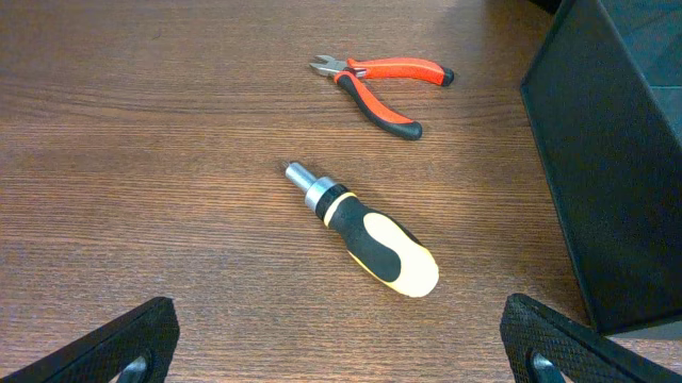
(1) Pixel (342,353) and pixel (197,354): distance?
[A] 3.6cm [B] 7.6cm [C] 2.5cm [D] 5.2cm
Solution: B
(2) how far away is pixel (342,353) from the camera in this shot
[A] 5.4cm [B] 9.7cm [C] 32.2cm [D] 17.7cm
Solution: D
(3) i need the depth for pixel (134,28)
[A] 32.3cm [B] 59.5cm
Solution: A
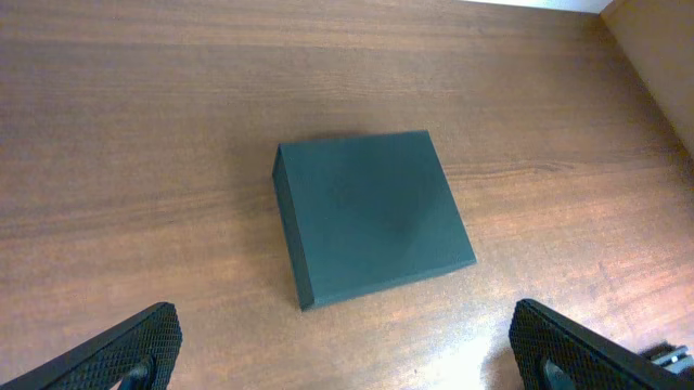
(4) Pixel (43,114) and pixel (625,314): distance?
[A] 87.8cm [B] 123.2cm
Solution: A
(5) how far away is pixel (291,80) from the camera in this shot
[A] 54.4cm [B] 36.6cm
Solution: A
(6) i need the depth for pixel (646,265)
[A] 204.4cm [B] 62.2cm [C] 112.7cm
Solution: B
